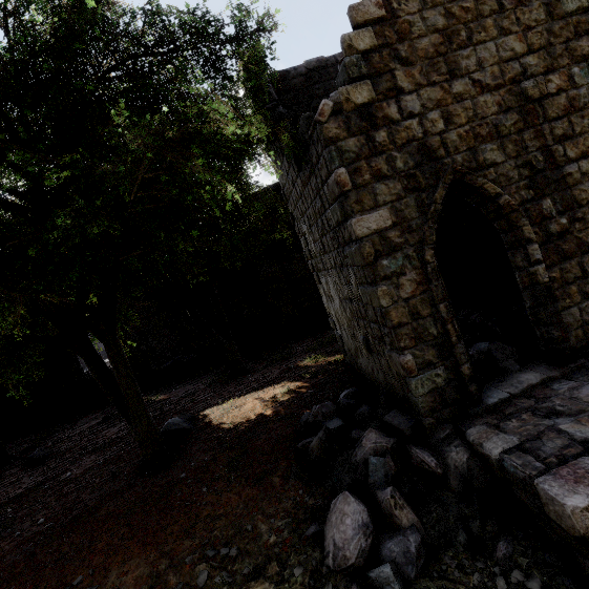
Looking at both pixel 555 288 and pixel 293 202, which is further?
pixel 293 202

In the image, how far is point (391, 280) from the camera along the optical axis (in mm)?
5754

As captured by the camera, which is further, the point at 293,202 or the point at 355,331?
the point at 293,202

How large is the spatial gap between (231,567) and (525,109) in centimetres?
908

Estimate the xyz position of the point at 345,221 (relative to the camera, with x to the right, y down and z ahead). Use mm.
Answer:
(939, -1330, 6037)

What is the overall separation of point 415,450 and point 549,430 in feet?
6.44

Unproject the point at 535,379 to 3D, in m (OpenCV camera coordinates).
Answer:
(4.37, 1.54, 6.05)

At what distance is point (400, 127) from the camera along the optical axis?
18.7 feet

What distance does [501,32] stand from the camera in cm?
582

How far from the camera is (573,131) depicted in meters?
6.02

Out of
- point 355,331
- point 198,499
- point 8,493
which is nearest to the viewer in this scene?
point 198,499

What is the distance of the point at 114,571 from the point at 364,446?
15.0 feet

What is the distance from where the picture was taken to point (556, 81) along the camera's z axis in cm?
596

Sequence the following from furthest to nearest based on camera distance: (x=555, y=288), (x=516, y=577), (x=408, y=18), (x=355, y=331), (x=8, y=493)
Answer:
(x=8, y=493) > (x=355, y=331) > (x=555, y=288) > (x=408, y=18) > (x=516, y=577)

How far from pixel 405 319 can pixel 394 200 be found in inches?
81.5

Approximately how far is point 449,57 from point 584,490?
6648 mm

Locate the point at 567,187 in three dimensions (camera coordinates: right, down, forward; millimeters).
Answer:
(4998, -1959, 6045)

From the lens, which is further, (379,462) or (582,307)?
(582,307)

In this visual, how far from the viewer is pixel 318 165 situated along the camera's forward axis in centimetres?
640

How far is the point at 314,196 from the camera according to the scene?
758 cm

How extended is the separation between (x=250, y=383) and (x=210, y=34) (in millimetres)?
10419

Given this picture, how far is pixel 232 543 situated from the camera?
5550mm

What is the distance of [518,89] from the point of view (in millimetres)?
5887
